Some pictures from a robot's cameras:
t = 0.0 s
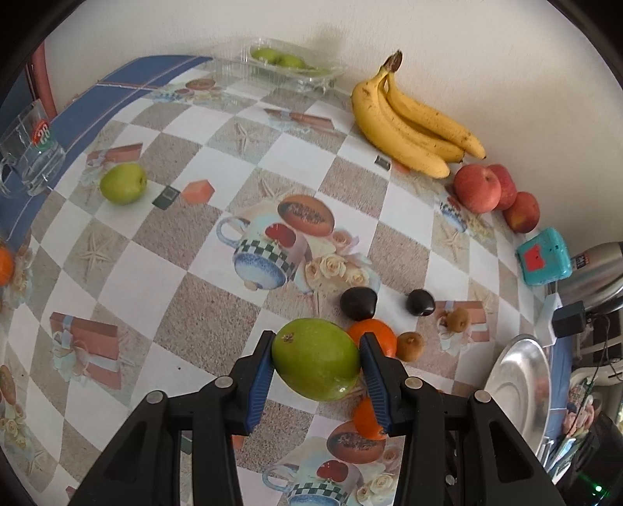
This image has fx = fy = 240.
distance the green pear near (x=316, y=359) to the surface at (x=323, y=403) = 9.1 centimetres.
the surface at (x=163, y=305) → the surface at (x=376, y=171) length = 25.4 centimetres.
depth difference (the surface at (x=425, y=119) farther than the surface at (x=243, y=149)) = 3.9 centimetres.
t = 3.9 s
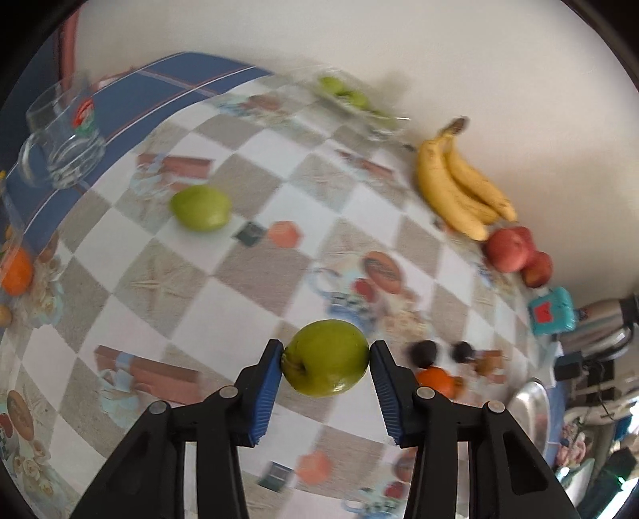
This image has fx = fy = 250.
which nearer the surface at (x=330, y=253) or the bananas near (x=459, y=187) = The surface at (x=330, y=253).
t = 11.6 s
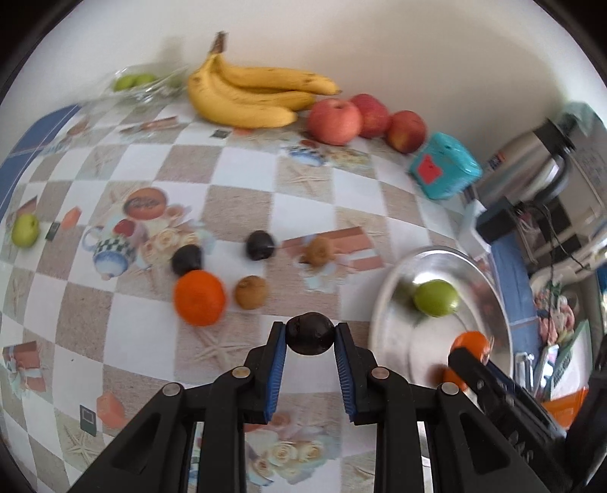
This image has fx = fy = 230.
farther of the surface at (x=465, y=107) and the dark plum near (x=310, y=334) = The surface at (x=465, y=107).
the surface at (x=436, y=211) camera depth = 30.7 centimetres.
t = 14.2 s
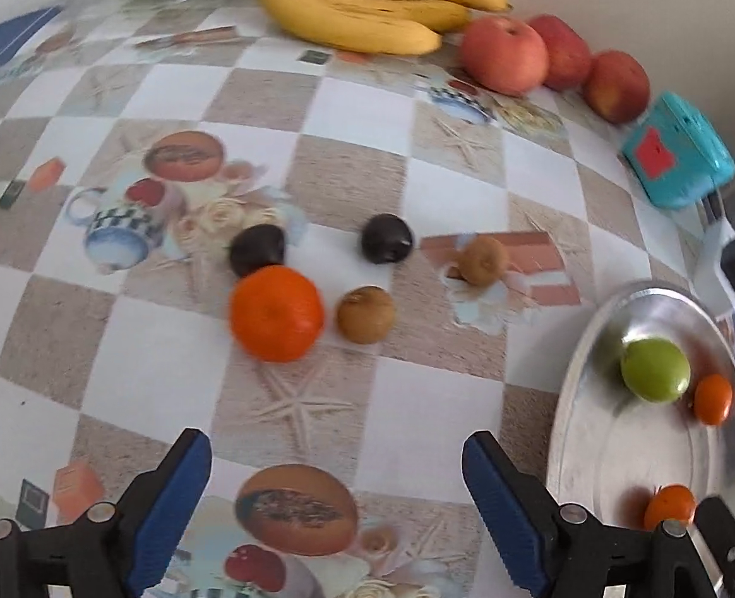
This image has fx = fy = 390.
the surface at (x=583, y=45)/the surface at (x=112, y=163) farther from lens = The surface at (x=583, y=45).
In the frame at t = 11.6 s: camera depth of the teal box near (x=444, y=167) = 26.5 centimetres.
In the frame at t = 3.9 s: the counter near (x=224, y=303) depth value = 17.7 centimetres.
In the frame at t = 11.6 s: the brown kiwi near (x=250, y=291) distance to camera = 16.3 centimetres.
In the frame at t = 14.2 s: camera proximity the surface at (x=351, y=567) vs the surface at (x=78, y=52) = The surface at (x=351, y=567).
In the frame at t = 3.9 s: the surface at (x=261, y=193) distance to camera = 22.3 centimetres.
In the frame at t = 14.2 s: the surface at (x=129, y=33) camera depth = 25.3 centimetres.
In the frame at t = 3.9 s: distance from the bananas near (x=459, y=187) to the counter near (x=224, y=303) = 36.8 centimetres.
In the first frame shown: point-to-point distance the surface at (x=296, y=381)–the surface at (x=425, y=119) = 34.7 centimetres.
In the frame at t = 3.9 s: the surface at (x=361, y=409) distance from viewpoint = 18.5 centimetres.
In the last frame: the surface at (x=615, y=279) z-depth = 22.6 centimetres.
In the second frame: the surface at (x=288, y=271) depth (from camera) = 20.7 centimetres.
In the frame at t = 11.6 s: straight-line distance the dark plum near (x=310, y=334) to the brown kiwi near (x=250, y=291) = 6.9 centimetres.
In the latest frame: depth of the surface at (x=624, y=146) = 29.0 centimetres.
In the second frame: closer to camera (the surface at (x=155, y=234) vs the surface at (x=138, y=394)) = The surface at (x=138, y=394).
